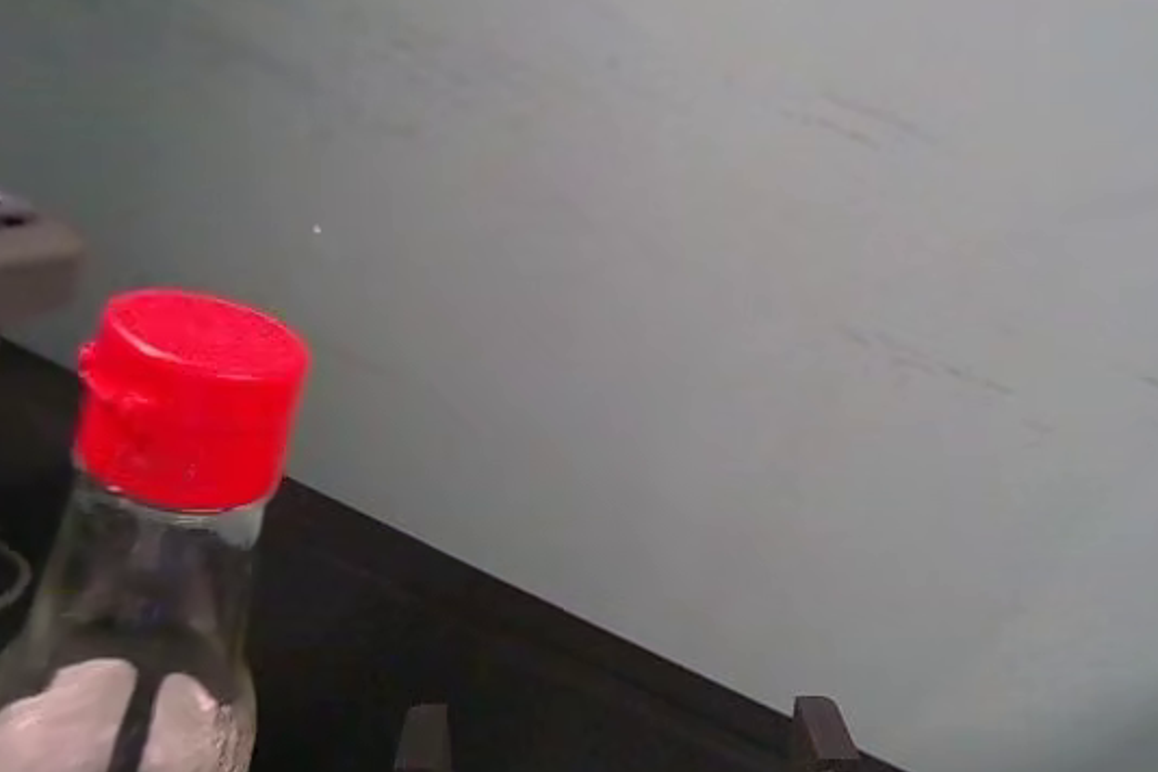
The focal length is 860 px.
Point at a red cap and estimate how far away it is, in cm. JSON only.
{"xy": [189, 374], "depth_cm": 11.4}
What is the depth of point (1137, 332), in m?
0.61
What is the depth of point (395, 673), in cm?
33.0
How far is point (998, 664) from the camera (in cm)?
70.2
